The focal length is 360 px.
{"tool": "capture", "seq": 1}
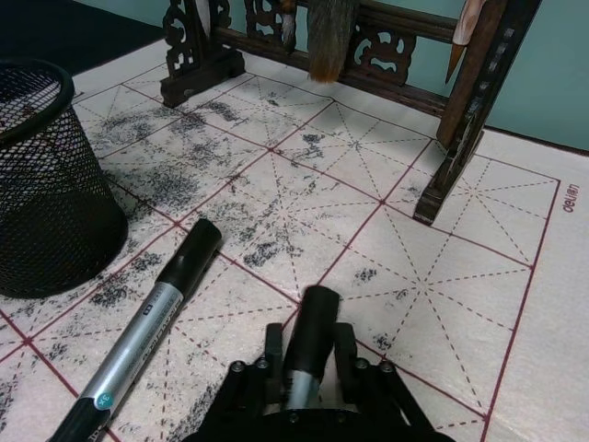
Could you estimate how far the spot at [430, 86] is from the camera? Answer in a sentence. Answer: It's 0.340 m away.
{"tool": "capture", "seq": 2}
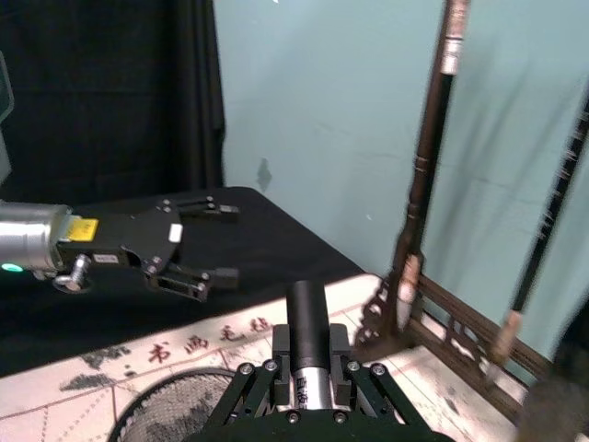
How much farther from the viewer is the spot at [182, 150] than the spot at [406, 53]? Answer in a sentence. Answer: That's about 0.490 m.
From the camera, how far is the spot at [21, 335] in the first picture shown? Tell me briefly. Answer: 0.182 m, roughly.
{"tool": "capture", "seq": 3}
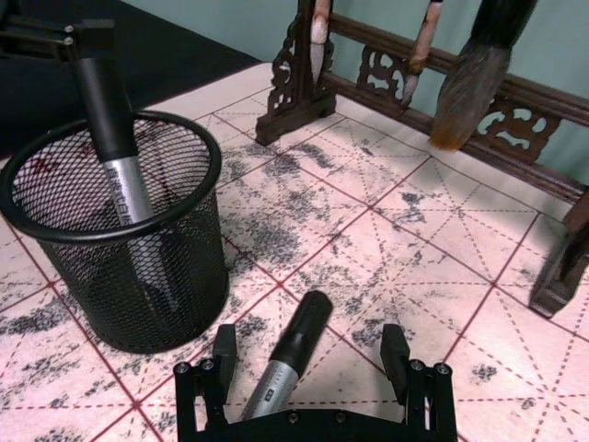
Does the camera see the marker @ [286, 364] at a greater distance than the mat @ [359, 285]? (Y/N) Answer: N
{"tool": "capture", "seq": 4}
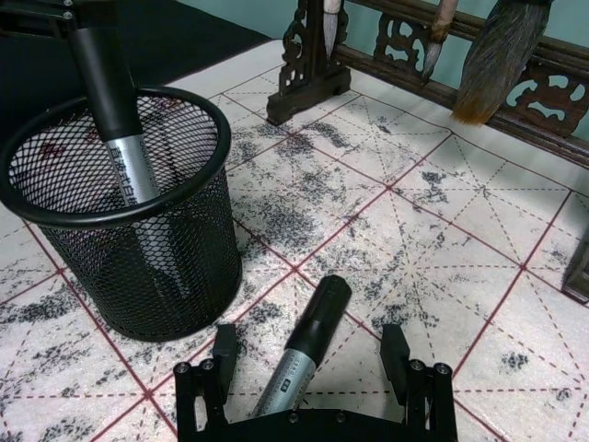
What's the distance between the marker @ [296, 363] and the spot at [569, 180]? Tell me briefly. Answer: Roughly 0.256 m.
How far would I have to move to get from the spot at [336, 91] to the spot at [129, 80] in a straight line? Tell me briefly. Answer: About 0.230 m apart.
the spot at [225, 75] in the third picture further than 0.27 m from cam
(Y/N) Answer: Y
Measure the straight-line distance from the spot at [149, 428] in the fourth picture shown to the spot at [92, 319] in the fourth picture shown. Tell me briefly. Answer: ~0.068 m
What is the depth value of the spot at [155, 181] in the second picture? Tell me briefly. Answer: Roughly 0.886 m.
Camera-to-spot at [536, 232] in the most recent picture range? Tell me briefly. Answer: Somewhere near 0.239 m.
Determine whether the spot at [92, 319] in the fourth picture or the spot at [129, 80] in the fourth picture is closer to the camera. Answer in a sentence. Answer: The spot at [129, 80] in the fourth picture is closer to the camera.
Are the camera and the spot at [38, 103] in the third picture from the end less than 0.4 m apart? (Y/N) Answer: N
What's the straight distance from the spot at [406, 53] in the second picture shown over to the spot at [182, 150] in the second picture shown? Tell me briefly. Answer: Approximately 0.630 m.
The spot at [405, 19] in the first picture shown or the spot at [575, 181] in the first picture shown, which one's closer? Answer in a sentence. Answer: That's the spot at [405, 19] in the first picture shown.
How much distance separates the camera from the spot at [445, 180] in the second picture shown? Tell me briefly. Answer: Estimated at 0.384 m.
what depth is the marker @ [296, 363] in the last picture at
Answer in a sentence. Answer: It's about 0.162 m away.
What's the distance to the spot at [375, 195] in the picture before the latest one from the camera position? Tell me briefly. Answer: About 0.290 m from the camera.
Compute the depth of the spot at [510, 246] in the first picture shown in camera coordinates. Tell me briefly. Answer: Maybe 0.224 m.
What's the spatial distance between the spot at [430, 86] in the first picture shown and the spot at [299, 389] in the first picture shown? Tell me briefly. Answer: Looks like 0.300 m.
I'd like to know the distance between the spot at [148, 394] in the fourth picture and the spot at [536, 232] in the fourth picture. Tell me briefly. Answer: Estimated: 0.251 m.
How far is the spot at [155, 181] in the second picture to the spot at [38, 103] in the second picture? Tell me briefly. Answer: Looks like 0.280 m.
